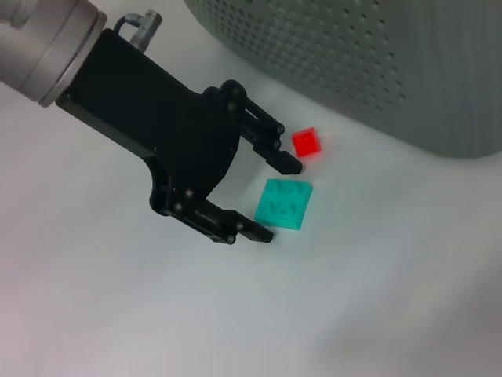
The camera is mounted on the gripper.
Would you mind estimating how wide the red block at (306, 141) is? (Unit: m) 0.017 m
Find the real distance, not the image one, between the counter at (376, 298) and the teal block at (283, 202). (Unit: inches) 3.4 in
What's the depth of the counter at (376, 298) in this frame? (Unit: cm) 26.5 cm
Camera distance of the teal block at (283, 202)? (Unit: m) 0.311 m
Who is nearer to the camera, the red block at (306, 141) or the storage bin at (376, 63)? the storage bin
